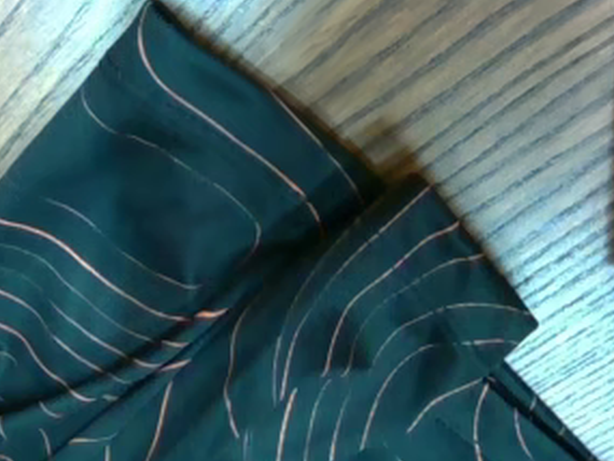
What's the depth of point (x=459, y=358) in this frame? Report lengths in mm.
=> The camera is 193mm from point (x=459, y=358).
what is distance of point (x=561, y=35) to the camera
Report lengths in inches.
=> Depth: 6.9in.
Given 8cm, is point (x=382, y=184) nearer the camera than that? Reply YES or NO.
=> NO
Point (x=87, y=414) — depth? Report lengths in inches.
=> 8.3in from the camera.
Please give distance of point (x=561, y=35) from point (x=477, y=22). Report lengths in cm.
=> ~2.0cm
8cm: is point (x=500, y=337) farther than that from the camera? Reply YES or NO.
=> YES
